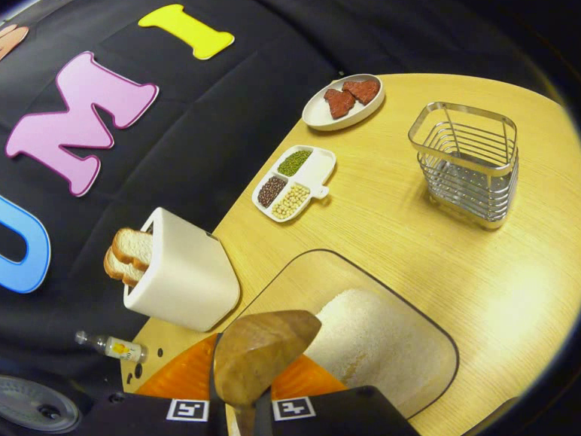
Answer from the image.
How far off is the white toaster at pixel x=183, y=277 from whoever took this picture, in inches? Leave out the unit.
11.6

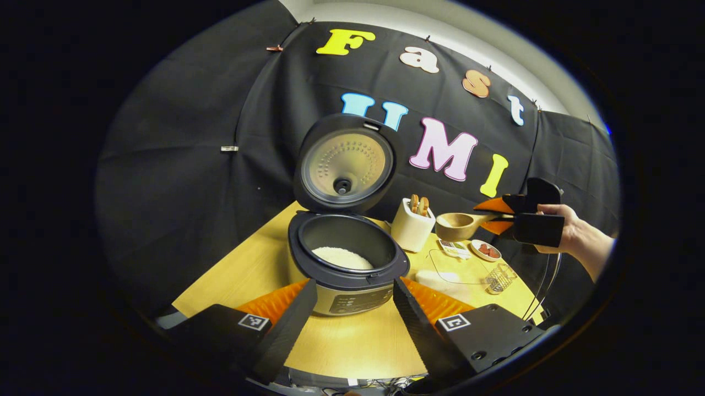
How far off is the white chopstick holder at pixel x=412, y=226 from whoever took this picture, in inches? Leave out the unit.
22.9

